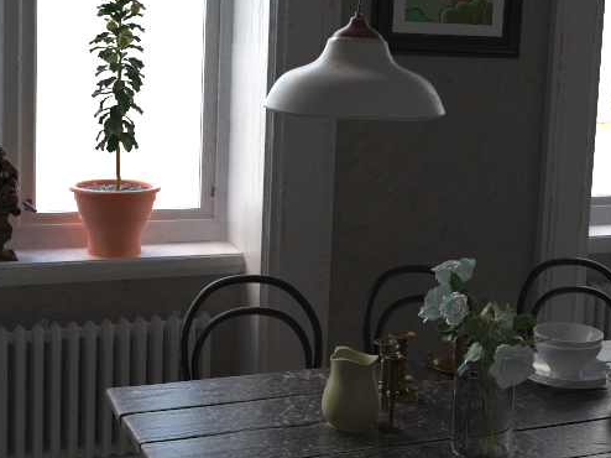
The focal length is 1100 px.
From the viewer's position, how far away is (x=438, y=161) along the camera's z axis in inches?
135

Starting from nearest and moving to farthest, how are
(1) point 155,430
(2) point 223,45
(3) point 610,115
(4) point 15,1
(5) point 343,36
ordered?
(5) point 343,36, (1) point 155,430, (4) point 15,1, (2) point 223,45, (3) point 610,115

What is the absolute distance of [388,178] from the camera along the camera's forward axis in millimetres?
3374

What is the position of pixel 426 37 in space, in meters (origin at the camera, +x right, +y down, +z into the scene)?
(0.37, -0.59, 3.31)

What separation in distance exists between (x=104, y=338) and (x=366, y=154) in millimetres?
945

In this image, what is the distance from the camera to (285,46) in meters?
3.15

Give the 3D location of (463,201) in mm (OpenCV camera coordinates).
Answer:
(505, -89, 3483)

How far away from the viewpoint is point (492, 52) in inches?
134

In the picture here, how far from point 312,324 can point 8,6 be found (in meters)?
1.29

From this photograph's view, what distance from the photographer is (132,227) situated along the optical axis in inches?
130

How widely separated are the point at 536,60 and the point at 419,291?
0.84 meters

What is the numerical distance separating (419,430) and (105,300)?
1235 mm

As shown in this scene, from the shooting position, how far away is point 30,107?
132 inches

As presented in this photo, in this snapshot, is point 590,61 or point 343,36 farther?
point 590,61

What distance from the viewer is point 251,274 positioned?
3.36m

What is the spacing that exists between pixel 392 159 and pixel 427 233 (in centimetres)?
27

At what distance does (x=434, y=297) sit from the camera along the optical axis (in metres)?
2.37

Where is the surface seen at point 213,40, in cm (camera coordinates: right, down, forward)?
(-29, -60, 350)

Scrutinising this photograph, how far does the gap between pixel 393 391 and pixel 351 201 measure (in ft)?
3.17

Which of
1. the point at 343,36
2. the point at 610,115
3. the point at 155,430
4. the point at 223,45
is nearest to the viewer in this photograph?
the point at 343,36

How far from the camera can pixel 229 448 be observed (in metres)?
2.38

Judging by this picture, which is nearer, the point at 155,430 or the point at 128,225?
the point at 155,430

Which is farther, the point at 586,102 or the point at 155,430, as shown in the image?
the point at 586,102
